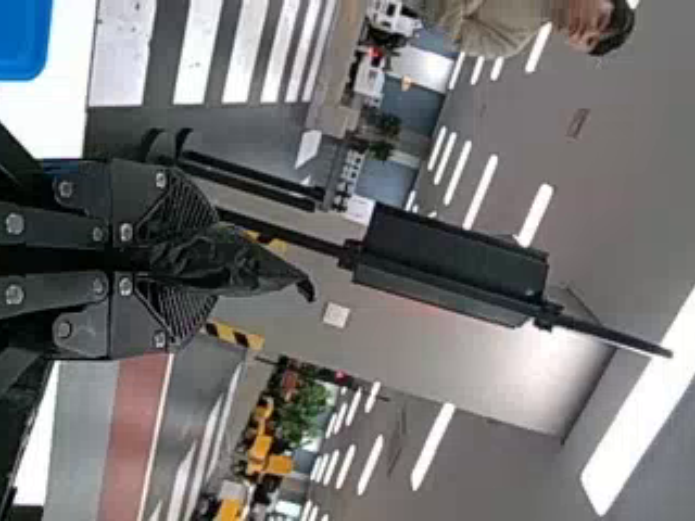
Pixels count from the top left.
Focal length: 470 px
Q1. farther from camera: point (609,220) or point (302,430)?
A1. That's point (302,430).

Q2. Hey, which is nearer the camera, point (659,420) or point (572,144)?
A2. Pretty sure it's point (659,420).

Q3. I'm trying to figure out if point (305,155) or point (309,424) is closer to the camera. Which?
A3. point (305,155)

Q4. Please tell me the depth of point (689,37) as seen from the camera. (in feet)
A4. The depth is 8.9ft.

